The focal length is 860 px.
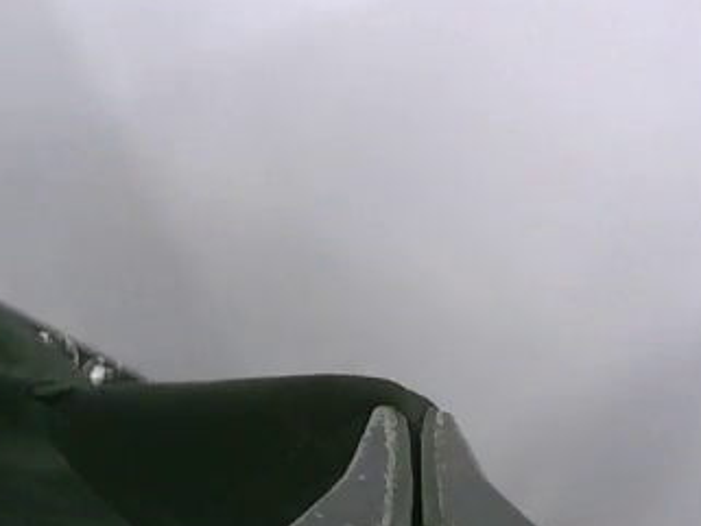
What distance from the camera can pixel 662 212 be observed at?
0.575 metres

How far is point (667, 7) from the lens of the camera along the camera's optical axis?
0.512 m

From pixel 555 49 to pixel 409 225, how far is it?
0.188 m

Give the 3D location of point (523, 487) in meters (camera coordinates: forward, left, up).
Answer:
(0.768, -0.159, -0.208)

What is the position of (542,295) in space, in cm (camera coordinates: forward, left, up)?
(65.4, -14.9, -2.5)

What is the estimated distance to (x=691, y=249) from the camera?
577 mm

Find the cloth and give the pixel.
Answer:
(158, 461)

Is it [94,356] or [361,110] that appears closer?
[361,110]

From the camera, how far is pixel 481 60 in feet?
1.919

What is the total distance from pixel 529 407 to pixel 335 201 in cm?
23.9

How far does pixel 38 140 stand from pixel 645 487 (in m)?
0.634

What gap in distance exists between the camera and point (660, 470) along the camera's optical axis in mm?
685

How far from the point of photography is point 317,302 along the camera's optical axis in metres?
0.771

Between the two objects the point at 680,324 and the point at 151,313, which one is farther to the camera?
the point at 151,313

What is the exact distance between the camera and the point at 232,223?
0.770 meters

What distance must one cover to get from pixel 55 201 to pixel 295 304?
269mm

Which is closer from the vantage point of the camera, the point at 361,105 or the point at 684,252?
the point at 684,252

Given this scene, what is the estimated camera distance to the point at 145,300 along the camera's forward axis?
0.881 meters
